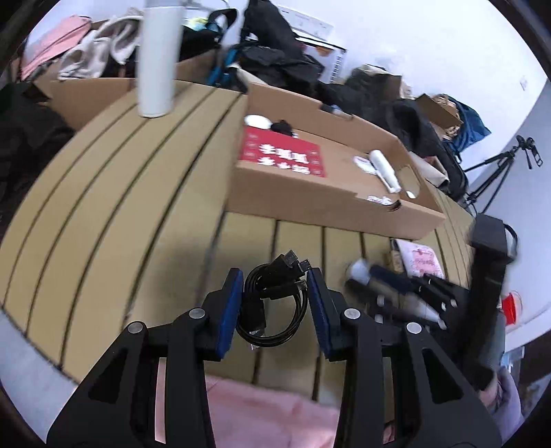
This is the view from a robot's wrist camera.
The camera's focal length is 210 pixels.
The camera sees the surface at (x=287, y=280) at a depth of 123 mm.
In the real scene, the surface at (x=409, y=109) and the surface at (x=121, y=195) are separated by 598 mm, point to point.
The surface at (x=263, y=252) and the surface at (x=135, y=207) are 144 mm apart.
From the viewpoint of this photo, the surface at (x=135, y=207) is 189 mm away.
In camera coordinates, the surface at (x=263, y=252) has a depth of 209 mm.
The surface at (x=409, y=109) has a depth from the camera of 394 mm.
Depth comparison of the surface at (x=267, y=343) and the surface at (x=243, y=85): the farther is the surface at (x=243, y=85).
